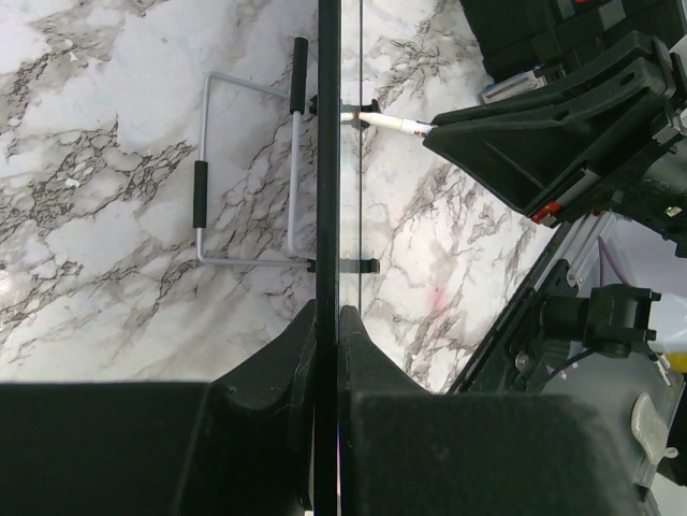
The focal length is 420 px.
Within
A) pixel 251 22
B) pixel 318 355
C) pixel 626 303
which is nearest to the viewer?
pixel 318 355

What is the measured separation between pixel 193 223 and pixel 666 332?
512 millimetres

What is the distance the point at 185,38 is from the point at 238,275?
0.193 metres

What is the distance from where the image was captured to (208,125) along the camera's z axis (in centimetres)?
33.9

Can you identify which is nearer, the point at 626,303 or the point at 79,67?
the point at 79,67

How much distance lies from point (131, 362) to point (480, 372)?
1.346 ft

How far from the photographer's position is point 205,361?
1.100ft

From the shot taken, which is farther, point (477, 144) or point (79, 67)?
point (79, 67)

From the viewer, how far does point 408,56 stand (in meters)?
0.472

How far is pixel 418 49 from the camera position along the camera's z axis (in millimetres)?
481

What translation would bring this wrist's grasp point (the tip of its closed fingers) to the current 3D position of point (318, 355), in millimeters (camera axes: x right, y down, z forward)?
(0, 3, -48)

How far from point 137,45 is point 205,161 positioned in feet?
0.309

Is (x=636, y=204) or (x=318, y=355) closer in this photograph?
(x=318, y=355)

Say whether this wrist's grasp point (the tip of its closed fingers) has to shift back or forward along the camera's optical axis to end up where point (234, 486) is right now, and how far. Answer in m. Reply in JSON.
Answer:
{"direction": "back", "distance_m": 0.112}

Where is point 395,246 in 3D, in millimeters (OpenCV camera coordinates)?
(53, -18, 456)

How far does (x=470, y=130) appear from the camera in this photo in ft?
0.842

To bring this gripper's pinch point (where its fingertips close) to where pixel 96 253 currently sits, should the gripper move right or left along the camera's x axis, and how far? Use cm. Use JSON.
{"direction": "left", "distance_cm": 16.9}

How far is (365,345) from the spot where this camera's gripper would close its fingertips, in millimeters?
48

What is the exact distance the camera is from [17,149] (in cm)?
26.7

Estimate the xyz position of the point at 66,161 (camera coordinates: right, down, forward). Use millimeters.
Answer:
(-190, -69, 282)

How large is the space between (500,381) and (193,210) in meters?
0.449

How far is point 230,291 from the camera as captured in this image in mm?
348

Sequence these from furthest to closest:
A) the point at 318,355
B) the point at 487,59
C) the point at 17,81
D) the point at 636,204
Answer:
the point at 487,59 → the point at 17,81 → the point at 636,204 → the point at 318,355

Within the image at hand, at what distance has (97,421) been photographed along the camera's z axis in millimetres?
32

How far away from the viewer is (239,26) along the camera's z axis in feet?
1.163

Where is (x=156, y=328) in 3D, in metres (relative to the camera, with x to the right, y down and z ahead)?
(-0.143, 0.049, 0.314)

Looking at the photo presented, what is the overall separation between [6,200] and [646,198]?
1.265ft
